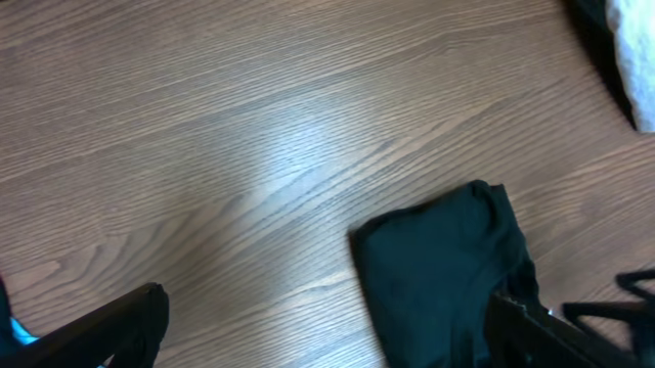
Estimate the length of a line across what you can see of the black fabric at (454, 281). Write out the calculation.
True size ≈ 19.7 cm
Edges: (371, 313), (528, 254)
Size in pixels = √((528 - 371)² + (313 - 254)²) = 168 px
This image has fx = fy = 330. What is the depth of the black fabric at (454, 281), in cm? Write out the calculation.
Depth = focal length × true size / size in pixels = 330 × 19.7 / 168 = 38.7 cm
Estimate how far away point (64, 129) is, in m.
0.33
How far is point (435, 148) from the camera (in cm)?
40.7
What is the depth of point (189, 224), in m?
0.35
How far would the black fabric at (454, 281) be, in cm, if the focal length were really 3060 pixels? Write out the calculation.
Depth = focal length × true size / size in pixels = 3060 × 19.7 / 168 = 358.8 cm
